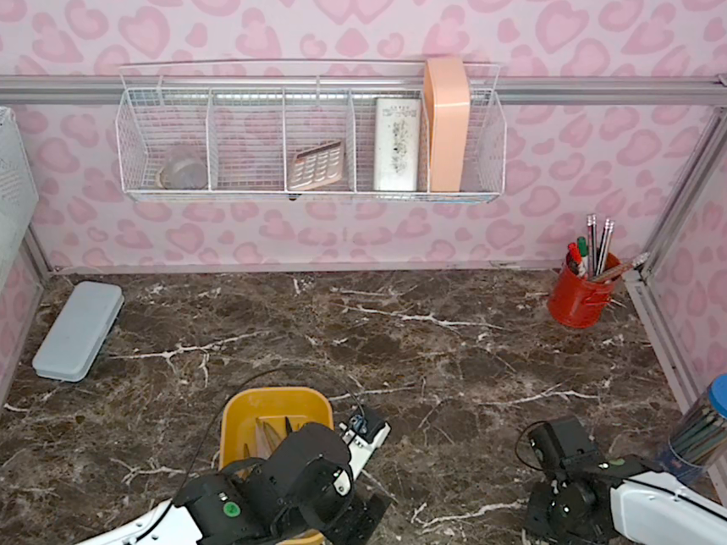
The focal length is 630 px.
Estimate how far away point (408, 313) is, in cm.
116.2
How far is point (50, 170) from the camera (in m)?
1.104
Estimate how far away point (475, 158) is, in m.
1.039
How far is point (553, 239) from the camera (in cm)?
122.5
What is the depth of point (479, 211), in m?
1.185
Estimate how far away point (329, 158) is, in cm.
97.0
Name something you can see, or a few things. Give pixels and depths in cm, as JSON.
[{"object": "tape roll on shelf", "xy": [179, 173], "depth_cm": 94.6}, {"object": "pink case on shelf", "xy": [447, 85], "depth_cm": 83.1}, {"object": "pens in cup", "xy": [587, 256], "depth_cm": 110.5}, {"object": "red pen cup", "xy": [576, 302], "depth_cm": 112.9}, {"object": "grey pencil case", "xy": [82, 322], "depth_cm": 113.3}, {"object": "small calculator on shelf", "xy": [324, 163], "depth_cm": 95.9}]
